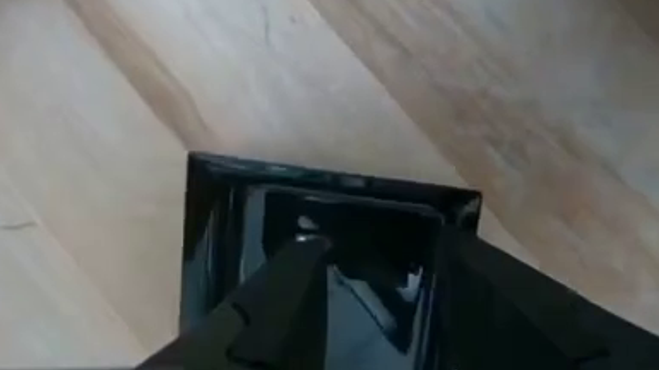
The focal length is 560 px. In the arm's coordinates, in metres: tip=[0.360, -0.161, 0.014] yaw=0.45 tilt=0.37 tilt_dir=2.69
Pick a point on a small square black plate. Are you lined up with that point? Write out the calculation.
Small square black plate: pixel (261, 204)
Spot straight below the gripper: (384, 233)
Error right in the image ≈ -0.028 m
Error up in the image ≈ 0.006 m
Image right, in the arm's axes = (cos(yaw), sin(yaw)) = (cos(0.45), sin(0.45)) = (0.900, 0.435)
Image up, in the arm's axes = (-sin(yaw), cos(yaw)) = (-0.435, 0.900)
Move = error right · image right + error up · image up = -0.028 · (0.900, 0.435) + 0.006 · (-0.435, 0.900) = (-0.028, -0.007) m
Target = tip + move = (0.360, -0.161) + (-0.028, -0.007) = (0.332, -0.168) m
Length of the move = √((-0.028)² + (-0.007)²) = 0.029 m
Lined up (within 0.02 m)? 0.029 ≥ 0.02, so no
